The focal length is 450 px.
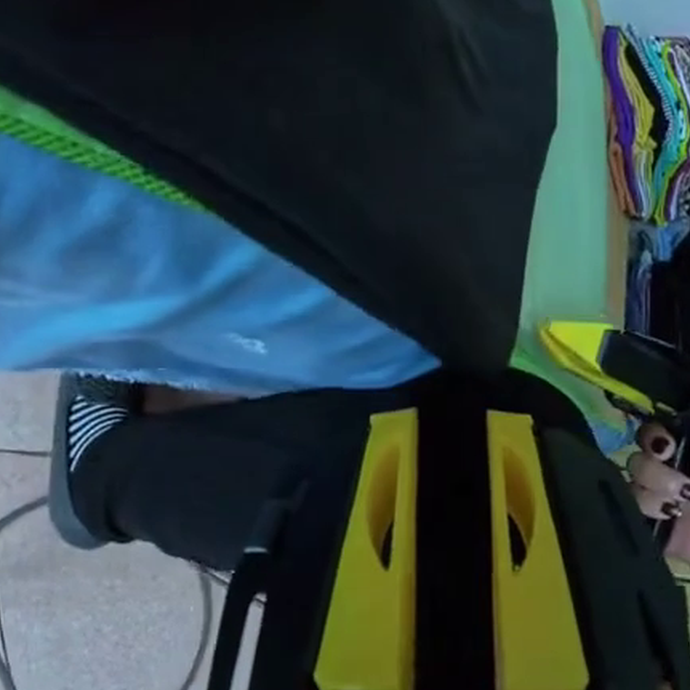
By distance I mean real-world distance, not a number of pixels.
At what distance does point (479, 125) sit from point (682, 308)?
4.326ft

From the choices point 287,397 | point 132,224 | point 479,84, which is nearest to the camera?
point 132,224

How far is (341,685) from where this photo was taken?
55 millimetres

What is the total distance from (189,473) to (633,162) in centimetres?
112.5

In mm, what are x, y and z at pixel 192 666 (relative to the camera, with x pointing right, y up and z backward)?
(-383, -682, -821)

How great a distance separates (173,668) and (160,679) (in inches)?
1.56

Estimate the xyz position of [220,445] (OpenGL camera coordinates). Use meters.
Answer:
(-0.108, -0.081, -0.372)

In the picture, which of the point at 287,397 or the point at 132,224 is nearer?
the point at 132,224

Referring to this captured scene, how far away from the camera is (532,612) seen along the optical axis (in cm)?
6.0

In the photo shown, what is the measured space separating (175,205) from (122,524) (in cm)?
48.6

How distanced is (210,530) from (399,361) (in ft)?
0.760

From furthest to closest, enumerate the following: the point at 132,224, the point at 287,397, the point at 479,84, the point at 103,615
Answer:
1. the point at 103,615
2. the point at 287,397
3. the point at 479,84
4. the point at 132,224

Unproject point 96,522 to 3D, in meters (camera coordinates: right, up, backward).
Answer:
(-0.330, -0.207, -0.512)

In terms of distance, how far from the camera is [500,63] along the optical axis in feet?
0.799

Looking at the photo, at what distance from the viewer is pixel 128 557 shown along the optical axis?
0.743 metres

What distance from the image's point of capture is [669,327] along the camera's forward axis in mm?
1141

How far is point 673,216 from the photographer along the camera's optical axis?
1.044 meters

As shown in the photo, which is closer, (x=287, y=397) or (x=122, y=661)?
(x=287, y=397)

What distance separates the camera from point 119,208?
0.128 m

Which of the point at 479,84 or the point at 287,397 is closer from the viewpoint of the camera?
the point at 479,84

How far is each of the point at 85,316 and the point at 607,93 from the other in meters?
1.203

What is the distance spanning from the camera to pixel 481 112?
224mm

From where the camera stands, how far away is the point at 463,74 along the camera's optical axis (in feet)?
0.684
